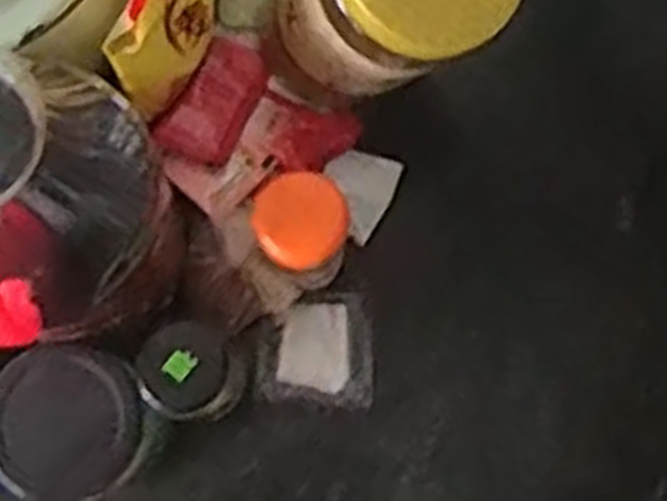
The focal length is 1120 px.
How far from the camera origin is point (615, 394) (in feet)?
1.924

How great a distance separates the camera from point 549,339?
0.591m

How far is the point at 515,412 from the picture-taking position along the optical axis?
58.3cm

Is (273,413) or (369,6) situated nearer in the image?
(369,6)

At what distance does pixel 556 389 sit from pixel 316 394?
123mm

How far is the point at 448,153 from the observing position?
1.978 ft

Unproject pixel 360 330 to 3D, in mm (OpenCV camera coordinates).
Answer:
(14, 41, 585)

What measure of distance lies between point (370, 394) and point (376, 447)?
2.6cm

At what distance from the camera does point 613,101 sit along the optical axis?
1.988ft

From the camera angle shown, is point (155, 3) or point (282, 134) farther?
point (282, 134)

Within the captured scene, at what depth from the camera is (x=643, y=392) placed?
587mm

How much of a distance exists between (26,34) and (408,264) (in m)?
0.237

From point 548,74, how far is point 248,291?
7.99 inches

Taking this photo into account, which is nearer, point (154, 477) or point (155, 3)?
point (155, 3)

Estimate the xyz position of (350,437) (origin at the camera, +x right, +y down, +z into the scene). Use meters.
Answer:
(0.008, 0.093, 0.573)

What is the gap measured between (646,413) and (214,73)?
0.923 feet

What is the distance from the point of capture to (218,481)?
0.572 meters

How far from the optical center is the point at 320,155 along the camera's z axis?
0.578 metres

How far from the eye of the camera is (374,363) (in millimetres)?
582

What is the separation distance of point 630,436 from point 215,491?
0.692ft

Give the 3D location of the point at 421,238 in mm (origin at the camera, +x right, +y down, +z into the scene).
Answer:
(47, -7, 597)
